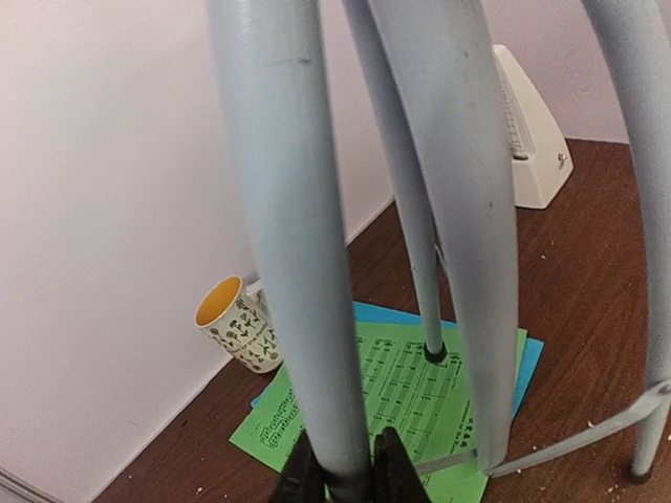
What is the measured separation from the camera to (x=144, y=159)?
17.26 inches

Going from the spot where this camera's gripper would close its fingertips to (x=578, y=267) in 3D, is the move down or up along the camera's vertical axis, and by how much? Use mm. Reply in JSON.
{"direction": "up", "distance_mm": 47}

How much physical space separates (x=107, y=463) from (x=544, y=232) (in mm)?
811

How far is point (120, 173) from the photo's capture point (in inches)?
16.74

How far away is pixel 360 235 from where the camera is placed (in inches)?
23.60

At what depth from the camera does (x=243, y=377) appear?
491 millimetres

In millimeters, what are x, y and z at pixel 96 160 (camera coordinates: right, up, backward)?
(-352, 144, -403)

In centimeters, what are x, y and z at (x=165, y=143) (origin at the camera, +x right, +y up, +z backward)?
(-26.0, 17.2, -44.7)

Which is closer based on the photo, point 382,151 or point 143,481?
point 143,481

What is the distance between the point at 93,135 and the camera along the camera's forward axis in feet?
1.284

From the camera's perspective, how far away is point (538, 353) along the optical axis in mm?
281

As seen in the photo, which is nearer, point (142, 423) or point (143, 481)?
point (143, 481)

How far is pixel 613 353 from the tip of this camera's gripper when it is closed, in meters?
0.270

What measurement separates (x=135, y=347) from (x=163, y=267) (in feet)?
0.463

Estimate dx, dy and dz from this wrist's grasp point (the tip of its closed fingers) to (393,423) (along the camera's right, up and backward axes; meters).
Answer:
(0.046, -0.103, -0.222)

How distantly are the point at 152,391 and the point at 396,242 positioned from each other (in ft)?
1.563

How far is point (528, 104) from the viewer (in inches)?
13.87

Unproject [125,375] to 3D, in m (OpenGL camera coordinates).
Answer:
(-0.362, -0.187, -0.485)

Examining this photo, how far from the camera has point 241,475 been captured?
0.358 meters

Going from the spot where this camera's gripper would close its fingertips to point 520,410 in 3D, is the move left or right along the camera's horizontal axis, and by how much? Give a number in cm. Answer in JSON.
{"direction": "right", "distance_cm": 14.7}

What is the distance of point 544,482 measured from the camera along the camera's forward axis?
7.89 inches

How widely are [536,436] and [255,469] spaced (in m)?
0.304

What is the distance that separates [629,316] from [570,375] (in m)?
0.080

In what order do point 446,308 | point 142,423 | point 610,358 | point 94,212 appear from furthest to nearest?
point 142,423, point 94,212, point 446,308, point 610,358

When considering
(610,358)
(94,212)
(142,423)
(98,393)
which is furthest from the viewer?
(142,423)

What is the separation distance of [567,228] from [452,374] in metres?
0.219
